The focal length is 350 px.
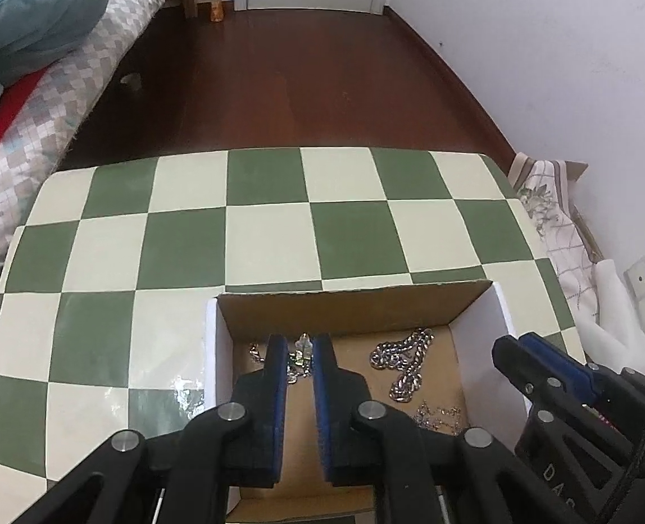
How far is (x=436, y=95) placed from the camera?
51.40 inches

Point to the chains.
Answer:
(403, 367)

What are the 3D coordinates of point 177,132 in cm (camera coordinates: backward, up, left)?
(-100.0, 42.4, 47.1)

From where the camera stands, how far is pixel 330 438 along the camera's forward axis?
7.4cm

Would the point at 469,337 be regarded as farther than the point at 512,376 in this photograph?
Yes

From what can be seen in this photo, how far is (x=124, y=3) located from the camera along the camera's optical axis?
2.016 ft

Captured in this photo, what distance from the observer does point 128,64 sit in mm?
1233

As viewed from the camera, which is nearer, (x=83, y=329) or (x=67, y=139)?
(x=83, y=329)

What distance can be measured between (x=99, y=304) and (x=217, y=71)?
1317 mm

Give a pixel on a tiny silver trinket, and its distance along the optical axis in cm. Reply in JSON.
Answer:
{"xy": [302, 348], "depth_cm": 24.2}

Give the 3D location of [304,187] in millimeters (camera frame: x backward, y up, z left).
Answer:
(-324, 71, 16)

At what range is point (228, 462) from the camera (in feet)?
0.209

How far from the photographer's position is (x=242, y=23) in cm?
154.8

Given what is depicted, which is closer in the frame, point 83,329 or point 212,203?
point 83,329

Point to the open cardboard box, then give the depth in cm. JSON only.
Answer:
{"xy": [350, 308], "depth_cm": 21.0}

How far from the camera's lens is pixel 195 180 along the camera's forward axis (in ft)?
1.028

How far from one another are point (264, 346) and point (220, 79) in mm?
1287

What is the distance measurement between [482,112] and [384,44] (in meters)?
0.746

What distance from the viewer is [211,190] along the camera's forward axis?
310 millimetres

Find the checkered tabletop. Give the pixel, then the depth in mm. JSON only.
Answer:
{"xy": [181, 237], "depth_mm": 279}

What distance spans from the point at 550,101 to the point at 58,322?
1212 millimetres
